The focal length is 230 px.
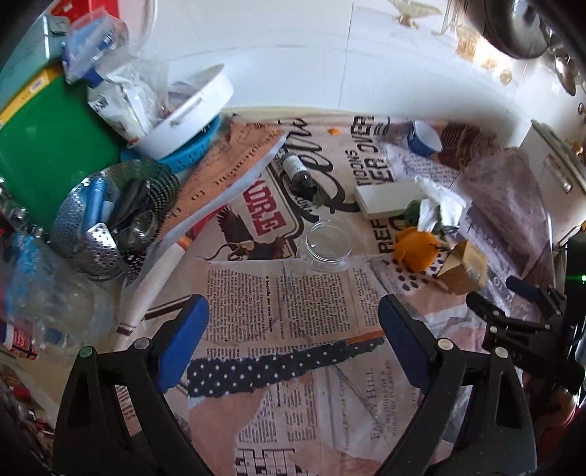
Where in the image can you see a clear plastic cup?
(326,245)

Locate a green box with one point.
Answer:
(48, 147)

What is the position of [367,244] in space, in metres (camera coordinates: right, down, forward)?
(0.090, 0.009, 0.263)

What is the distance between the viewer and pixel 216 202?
0.279 metres

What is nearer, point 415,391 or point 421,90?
point 415,391

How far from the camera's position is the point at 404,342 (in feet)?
0.263

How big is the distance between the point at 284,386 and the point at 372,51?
18.90 inches

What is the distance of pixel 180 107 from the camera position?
0.206m

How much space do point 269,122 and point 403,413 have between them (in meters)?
0.463

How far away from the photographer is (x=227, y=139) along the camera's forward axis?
1.144ft

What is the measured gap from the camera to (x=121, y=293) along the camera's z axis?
189 mm

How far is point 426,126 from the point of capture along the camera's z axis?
352mm

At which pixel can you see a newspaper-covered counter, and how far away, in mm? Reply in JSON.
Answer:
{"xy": [286, 300], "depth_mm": 223}

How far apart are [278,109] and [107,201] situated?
0.318 m

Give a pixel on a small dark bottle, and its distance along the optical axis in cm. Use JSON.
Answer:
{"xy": [300, 174], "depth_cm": 29.4}

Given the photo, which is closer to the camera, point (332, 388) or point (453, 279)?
point (332, 388)

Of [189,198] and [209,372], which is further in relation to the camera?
[189,198]

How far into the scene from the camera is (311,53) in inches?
11.00

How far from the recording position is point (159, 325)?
19.7 centimetres

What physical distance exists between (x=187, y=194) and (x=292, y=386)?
0.849 ft

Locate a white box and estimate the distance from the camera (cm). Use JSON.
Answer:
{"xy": [388, 198], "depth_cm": 28.8}

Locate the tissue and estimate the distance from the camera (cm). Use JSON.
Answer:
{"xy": [440, 209], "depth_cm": 21.5}

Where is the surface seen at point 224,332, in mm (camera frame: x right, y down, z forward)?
(-68, 94, 202)
